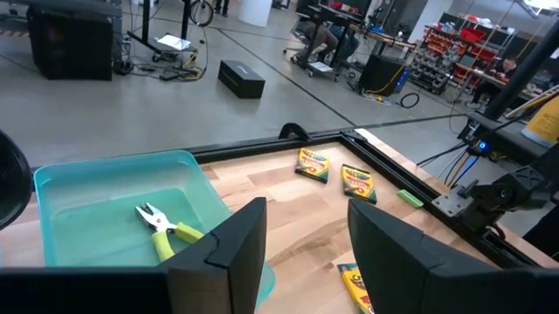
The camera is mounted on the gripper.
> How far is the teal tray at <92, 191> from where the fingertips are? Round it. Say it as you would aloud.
Thirty-nine centimetres.
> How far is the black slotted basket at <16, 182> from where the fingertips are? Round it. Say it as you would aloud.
Twenty-four centimetres.
